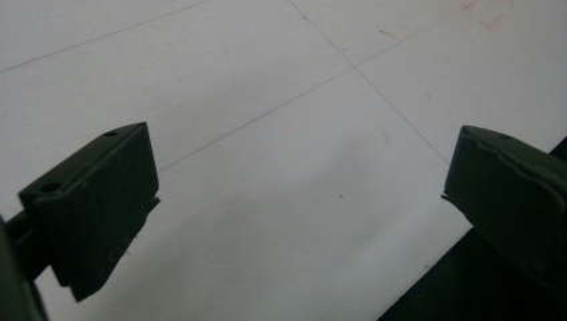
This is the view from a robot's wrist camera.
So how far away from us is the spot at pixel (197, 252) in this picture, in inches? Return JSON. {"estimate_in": 5}
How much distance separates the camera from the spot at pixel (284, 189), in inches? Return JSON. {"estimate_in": 5}
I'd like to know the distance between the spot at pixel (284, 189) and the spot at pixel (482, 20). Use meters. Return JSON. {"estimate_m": 0.20}
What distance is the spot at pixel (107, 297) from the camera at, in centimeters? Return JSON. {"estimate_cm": 11}
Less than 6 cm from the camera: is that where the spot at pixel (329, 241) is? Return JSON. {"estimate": false}
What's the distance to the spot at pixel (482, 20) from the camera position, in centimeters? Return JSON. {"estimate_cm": 21}
